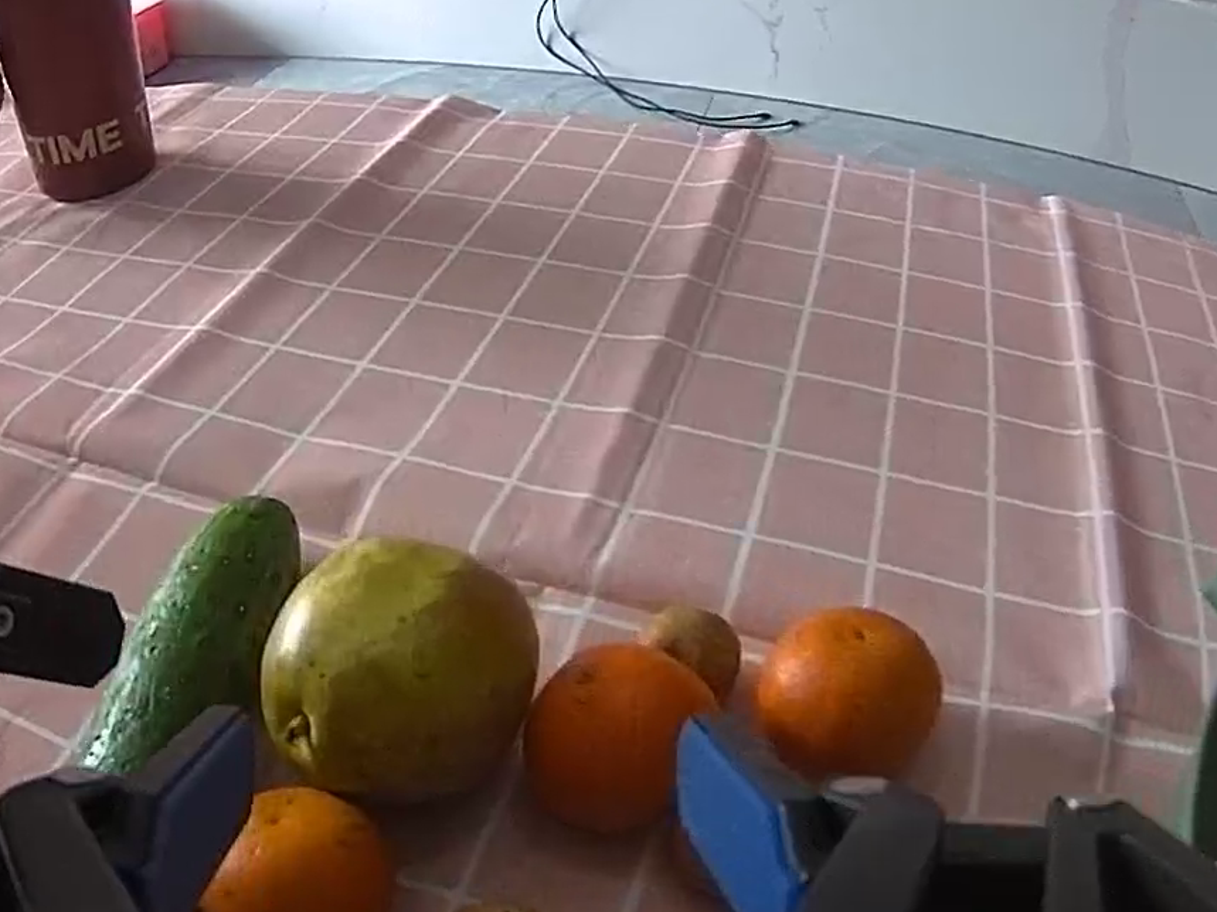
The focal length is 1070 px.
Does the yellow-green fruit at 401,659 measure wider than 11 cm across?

Nope.

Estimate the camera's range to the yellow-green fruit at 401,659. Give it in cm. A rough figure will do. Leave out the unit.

22

